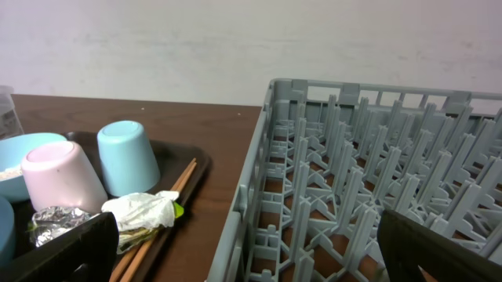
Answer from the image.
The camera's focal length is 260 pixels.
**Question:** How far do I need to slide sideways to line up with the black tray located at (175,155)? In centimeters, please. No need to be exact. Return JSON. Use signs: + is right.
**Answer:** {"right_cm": -12}

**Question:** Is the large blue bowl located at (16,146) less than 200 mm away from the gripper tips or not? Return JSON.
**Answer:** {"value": false}

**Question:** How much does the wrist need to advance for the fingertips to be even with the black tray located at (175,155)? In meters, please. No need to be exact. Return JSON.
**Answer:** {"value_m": 0.30}

